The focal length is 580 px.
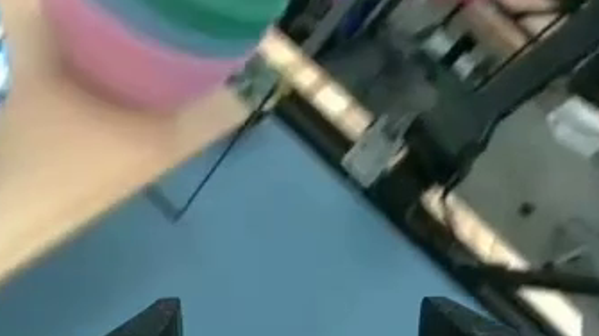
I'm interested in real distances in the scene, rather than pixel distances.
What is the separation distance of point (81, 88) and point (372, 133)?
610 millimetres

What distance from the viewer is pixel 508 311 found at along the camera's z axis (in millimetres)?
818

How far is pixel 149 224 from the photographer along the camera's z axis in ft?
1.867

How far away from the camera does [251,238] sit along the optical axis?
646 millimetres

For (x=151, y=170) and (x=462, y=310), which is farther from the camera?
(x=151, y=170)

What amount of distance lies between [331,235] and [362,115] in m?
0.307

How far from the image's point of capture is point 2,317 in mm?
415

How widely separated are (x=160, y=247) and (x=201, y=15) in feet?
0.973

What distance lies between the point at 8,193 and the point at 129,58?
103 millimetres

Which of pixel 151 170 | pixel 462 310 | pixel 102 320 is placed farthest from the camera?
pixel 102 320

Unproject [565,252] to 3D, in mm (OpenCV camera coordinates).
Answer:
(1369, 445, 3077)

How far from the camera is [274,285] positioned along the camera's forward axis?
618 millimetres

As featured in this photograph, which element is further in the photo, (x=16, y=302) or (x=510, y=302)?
(x=510, y=302)

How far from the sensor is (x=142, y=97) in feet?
1.204

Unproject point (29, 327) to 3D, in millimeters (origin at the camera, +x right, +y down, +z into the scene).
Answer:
(-209, 123, 422)

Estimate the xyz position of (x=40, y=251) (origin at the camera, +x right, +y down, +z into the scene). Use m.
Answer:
(-0.134, 0.043, 0.285)

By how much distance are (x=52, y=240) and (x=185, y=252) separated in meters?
0.282

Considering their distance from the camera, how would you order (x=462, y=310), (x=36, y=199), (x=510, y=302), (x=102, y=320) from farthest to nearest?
(x=510, y=302) > (x=102, y=320) > (x=36, y=199) > (x=462, y=310)

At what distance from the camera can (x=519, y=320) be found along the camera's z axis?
82.0 centimetres

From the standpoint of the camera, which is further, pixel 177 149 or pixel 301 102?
pixel 301 102

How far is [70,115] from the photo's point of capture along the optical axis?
1.189 ft

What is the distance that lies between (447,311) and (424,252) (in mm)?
759

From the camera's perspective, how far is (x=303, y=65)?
38.74 inches
